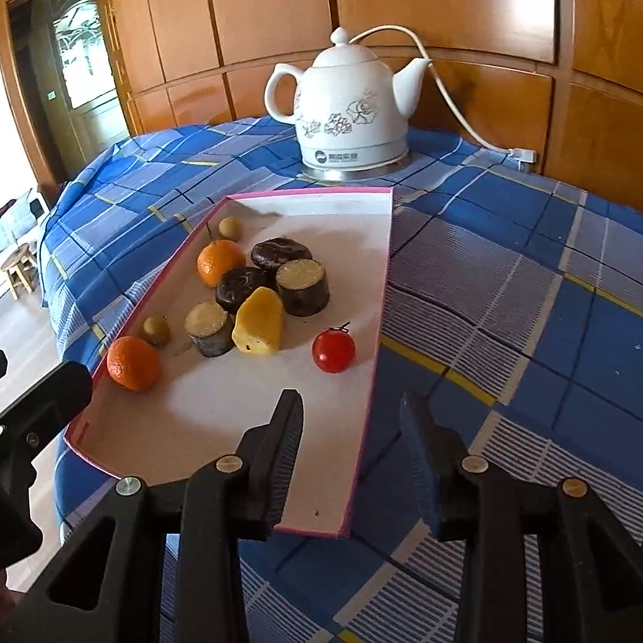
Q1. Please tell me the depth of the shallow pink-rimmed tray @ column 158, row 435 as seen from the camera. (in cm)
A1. About 18.4cm

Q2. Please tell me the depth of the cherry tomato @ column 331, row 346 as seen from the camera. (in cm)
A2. About 19.5cm

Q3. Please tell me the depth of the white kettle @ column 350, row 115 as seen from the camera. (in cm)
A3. About 35.2cm

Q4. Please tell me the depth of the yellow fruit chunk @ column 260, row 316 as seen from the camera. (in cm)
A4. About 20.9cm

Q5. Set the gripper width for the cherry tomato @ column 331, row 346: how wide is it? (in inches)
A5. About 1.0in

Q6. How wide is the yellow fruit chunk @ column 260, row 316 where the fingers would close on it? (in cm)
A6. About 3.1cm

